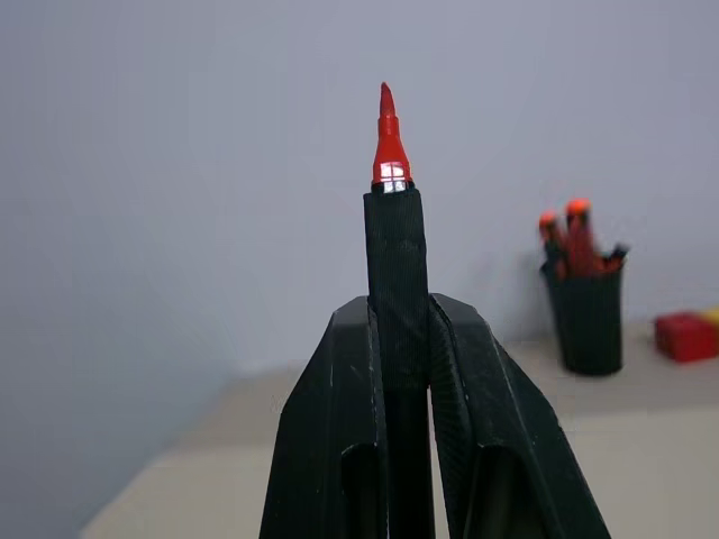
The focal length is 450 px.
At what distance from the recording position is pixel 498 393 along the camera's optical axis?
0.065m

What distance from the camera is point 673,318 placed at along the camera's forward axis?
487 mm

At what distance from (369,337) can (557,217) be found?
488 millimetres

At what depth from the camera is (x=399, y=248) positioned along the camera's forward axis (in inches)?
3.75

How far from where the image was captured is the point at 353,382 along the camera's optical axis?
6.8 cm

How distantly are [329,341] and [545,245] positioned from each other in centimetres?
43.8

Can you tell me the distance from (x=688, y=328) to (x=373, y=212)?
19.74 inches

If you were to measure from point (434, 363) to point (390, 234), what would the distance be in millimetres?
29

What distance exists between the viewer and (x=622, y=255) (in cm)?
46.0

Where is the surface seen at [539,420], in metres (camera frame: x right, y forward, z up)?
(0.025, 0.063, -0.021)

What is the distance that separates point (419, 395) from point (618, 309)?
1.503ft

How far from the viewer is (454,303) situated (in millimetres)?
92

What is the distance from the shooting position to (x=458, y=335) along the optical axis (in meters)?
0.077

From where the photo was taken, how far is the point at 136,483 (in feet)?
1.538

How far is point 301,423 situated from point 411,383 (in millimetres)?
31

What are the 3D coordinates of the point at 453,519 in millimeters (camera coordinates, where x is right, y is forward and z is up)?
(14, 68, -38)

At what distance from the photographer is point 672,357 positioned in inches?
18.68

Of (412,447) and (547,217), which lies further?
(547,217)

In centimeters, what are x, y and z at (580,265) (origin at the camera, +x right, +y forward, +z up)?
(22.2, 45.0, 0.6)
